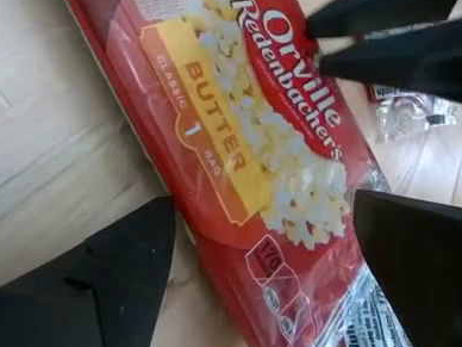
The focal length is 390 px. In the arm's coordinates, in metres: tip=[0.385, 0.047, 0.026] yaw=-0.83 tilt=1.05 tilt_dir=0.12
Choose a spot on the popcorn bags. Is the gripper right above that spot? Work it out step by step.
Popcorn bags: at (236, 152)
Spot straight below the gripper: (247, 213)
Offset right in the image ≈ -0.006 m
Offset up in the image ≈ 0.017 m
Image right, in the arm's axes = (cos(yaw), sin(yaw)) = (cos(-0.83), sin(-0.83)) = (0.675, -0.738)
Image up, in the arm's axes = (-sin(yaw), cos(yaw)) = (0.738, 0.675)
Move = offset right * image right + offset up * image up = -0.006 * (0.675, -0.738) + 0.017 * (0.738, 0.675) = (0.008, 0.016) m
Goal = tip + move = (0.385, 0.047) + (0.008, 0.016) = (0.393, 0.063) m
Distance to move = sqrt(0.008^2 + 0.016^2) = 0.018 m
Lined up (within 0.02 m)? 0.018 < 0.02, so yes
